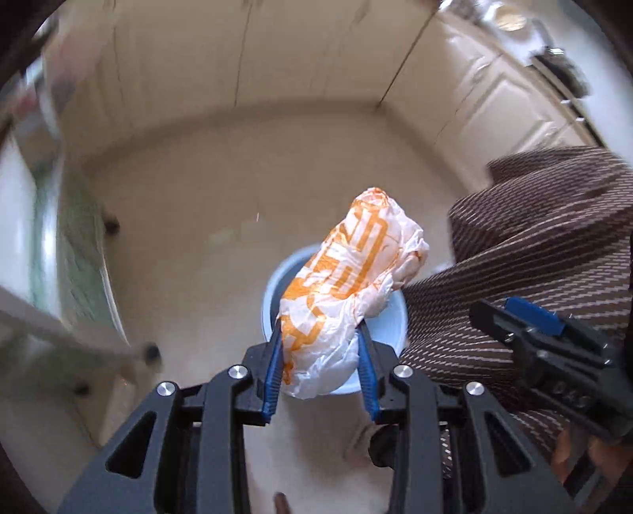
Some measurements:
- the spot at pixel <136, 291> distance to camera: 51.7 cm.
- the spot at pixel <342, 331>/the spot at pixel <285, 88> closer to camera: The spot at pixel <342, 331>.
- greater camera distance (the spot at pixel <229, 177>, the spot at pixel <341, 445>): The spot at pixel <229, 177>.
